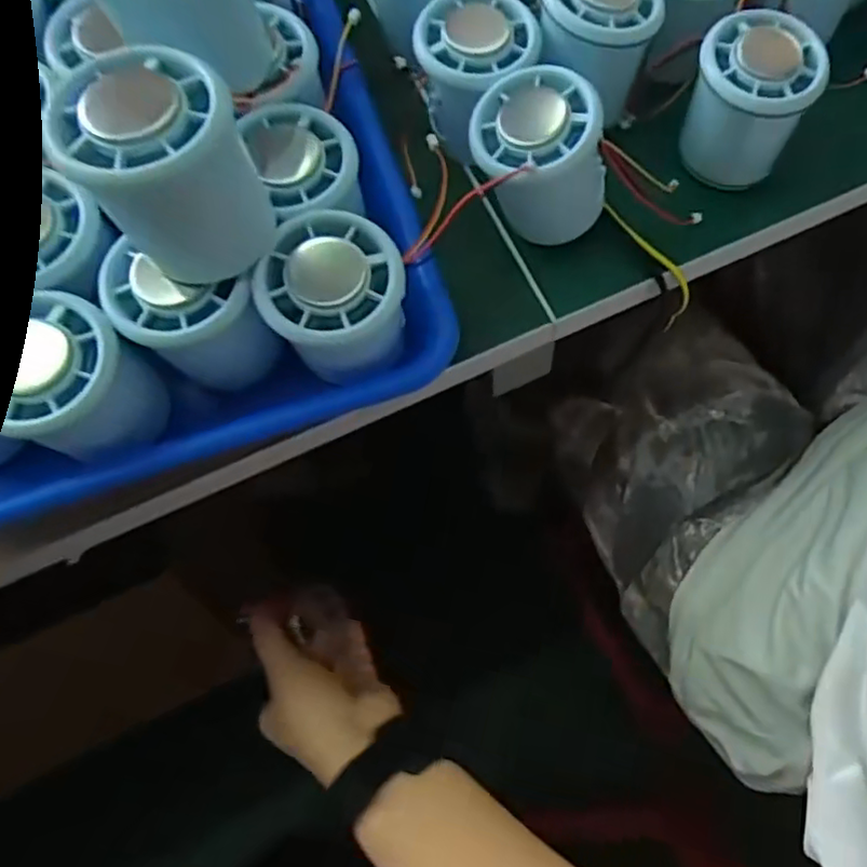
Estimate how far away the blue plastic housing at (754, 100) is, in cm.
32.1
